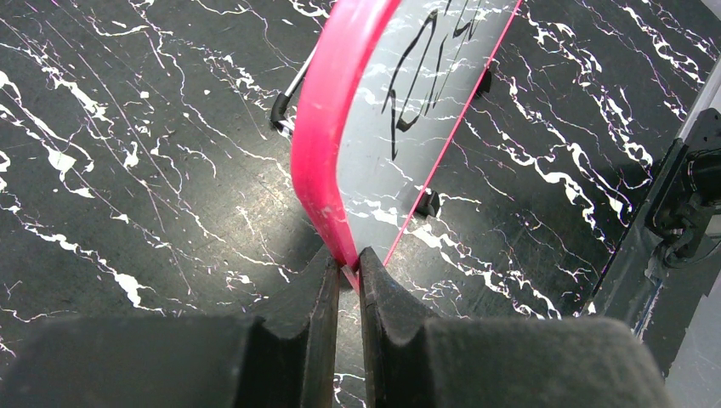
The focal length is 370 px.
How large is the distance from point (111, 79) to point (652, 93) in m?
0.588

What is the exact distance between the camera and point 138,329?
0.108 ft

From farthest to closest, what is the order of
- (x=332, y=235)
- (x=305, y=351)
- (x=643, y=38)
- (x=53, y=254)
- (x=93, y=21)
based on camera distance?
1. (x=643, y=38)
2. (x=93, y=21)
3. (x=53, y=254)
4. (x=332, y=235)
5. (x=305, y=351)

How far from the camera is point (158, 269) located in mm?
281

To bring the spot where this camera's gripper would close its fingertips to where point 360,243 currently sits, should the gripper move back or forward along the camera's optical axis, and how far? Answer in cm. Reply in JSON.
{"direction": "back", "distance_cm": 2.2}

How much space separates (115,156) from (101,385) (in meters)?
0.309

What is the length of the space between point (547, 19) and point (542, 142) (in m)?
0.153

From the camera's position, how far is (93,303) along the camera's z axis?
0.267 metres

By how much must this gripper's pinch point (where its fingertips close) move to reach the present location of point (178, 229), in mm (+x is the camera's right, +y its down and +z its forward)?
(-136, -1, 140)

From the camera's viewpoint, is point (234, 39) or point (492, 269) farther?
point (492, 269)

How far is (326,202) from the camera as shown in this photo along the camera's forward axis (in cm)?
8.0

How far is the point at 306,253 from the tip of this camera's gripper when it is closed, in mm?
168

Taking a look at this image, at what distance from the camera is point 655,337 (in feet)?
1.289

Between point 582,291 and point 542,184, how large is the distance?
11.8cm

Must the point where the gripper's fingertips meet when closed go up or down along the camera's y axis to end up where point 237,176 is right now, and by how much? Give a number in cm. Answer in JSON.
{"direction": "up", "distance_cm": 4.4}

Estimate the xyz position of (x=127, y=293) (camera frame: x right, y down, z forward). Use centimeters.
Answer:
(-17.0, 6.4, 27.3)

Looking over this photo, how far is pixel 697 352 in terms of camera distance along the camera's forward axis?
1.332ft

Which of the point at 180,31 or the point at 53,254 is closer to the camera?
the point at 53,254

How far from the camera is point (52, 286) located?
0.859 feet

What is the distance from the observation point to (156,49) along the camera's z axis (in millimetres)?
306

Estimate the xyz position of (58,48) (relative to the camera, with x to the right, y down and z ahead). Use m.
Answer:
(-0.234, -0.126, 0.287)

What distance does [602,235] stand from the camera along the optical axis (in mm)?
396

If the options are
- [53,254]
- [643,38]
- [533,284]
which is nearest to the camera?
[53,254]

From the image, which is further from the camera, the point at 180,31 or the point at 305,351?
the point at 180,31

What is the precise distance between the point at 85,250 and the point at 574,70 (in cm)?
51.7

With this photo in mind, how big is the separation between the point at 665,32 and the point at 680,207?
235mm

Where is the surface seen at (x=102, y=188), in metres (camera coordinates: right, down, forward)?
(-0.193, -0.015, 0.280)
